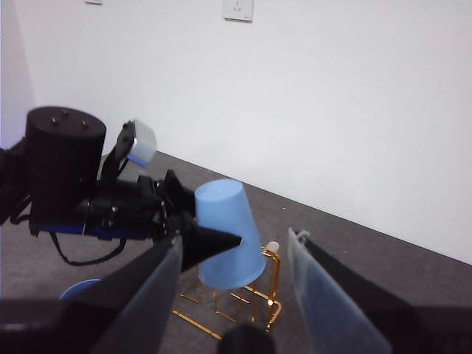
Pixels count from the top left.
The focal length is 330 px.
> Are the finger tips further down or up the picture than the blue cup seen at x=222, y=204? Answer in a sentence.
In the picture, the finger tips appear further down.
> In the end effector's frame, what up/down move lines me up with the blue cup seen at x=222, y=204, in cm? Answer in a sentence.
Go 7.4 cm down.
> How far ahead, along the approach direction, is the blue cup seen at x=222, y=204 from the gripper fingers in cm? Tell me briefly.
19.3 cm or so.
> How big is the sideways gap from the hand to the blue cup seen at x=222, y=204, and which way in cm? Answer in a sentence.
That's 2.0 cm left.
